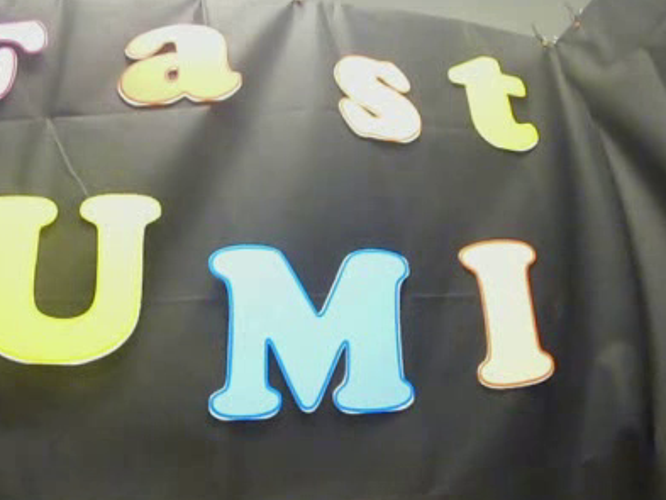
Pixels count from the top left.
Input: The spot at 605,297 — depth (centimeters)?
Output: 96.5 cm
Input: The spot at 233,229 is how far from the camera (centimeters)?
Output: 85.0 cm
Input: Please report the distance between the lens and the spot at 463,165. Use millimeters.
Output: 1045 mm
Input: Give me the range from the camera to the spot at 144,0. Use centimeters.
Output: 105.8 cm
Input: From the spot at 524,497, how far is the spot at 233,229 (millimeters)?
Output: 716 mm
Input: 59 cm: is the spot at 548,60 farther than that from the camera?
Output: yes
